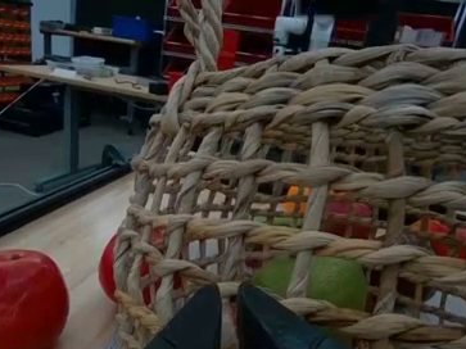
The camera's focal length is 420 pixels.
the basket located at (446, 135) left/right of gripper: Right
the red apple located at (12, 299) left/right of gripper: Left
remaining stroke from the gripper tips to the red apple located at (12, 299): 0.15 meters
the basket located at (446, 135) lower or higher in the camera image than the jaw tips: Higher
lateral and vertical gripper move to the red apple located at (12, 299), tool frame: 0.14 meters left, then 0.08 meters down
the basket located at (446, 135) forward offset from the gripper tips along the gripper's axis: 0.03 meters
